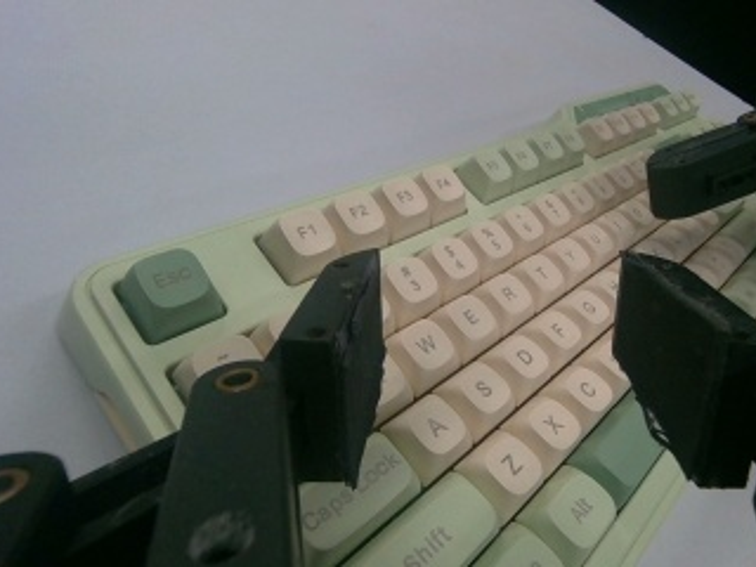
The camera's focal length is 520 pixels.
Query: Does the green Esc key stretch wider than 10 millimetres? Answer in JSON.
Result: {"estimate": true}
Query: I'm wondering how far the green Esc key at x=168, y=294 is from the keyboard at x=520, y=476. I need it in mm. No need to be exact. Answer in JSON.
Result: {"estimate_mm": 94}
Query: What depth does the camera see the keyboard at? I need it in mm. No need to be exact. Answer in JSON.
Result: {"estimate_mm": 125}
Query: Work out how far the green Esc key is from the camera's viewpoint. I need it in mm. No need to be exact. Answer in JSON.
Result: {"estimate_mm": 118}
